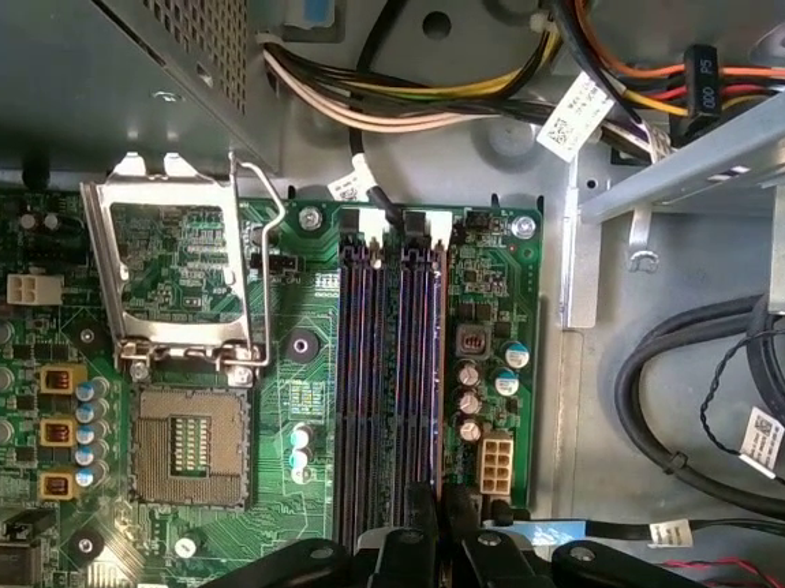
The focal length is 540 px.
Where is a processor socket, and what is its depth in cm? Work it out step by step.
Pixel: (189, 442)
Opposite edges: (133, 445), (247, 449)
Size in the image = √((247 − 133)² + (449 − 445)²) = 114 px
Actual size ≈ 4.0 cm
Distance from the camera = focal length × actual size ÷ size in the image = 540 × 4.0 ÷ 114 = 18.9 cm
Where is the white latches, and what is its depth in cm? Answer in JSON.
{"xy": [434, 223], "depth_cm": 16.7}
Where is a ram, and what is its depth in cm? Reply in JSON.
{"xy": [434, 389], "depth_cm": 17.3}
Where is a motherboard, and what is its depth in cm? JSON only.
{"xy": [306, 343], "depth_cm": 18.6}
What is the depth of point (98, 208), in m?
0.16
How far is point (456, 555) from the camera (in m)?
0.12
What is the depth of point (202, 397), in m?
0.19
